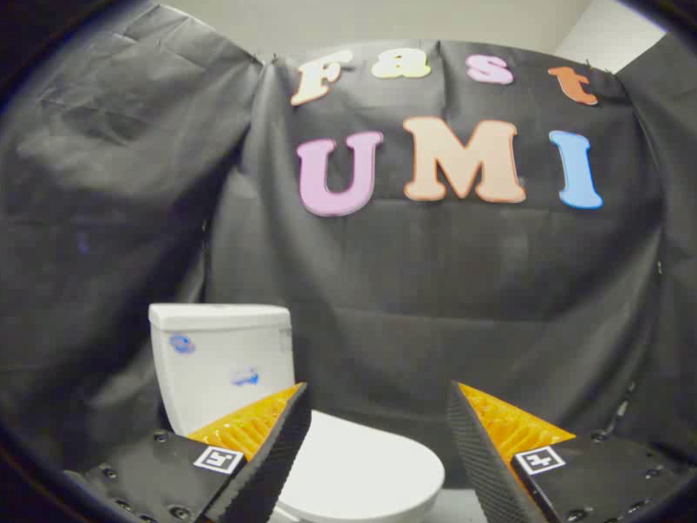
What's the camera depth reading for the black cloth wall at x=434, y=303? Use centimeters. Round it. Don't use digits. -> Seventy-two centimetres.
closest to cam between the point at x=506, y=87 and the white tank at x=219, y=363? -> The white tank at x=219, y=363.
Please report the distance between the lens and the point at x=418, y=210. Use centimeters. Round it. Don't use digits. -> Seventy-six centimetres.
Determine whether the point at x=174, y=336 or the point at x=595, y=329 is closer to the camera. -> The point at x=174, y=336.
Tell me how far into the scene the point at x=299, y=174 sits, measured from the camera. Use centimeters. Round it. Don't use digits. -> Ninety-one centimetres.
distance from camera to the point at x=346, y=243? Use centimeters. Round it. Don't use digits. -> Eighty-two centimetres.
How much distance lies between the point at x=299, y=174 and the point at x=174, y=336, point to point? Use centimeters. Round it. Don't use digits. -> Sixty-nine centimetres.
